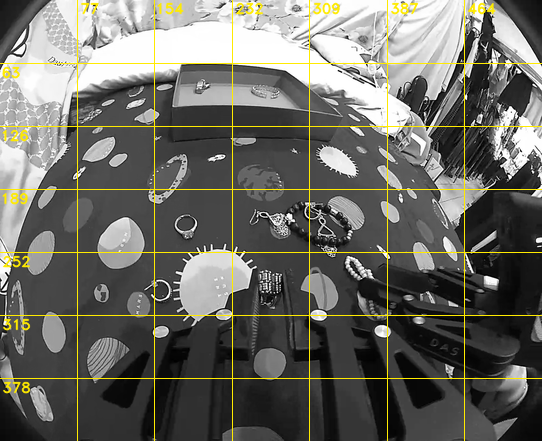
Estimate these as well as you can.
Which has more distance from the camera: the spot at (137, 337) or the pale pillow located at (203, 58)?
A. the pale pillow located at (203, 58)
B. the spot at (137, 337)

A.

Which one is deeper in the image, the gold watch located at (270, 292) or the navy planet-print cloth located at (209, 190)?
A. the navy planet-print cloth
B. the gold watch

A.

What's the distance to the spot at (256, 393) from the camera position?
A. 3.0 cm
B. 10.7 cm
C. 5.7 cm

B.

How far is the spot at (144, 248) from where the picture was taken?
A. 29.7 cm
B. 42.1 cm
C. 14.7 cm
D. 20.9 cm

C.

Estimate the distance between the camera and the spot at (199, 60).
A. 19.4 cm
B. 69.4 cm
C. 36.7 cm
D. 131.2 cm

C.

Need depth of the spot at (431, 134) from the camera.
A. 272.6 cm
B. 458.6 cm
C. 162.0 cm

C.

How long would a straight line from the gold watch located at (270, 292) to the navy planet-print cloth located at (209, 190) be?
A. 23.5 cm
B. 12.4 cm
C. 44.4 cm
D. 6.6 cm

B.

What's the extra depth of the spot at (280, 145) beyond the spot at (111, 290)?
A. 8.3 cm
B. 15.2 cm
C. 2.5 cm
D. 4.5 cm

B.

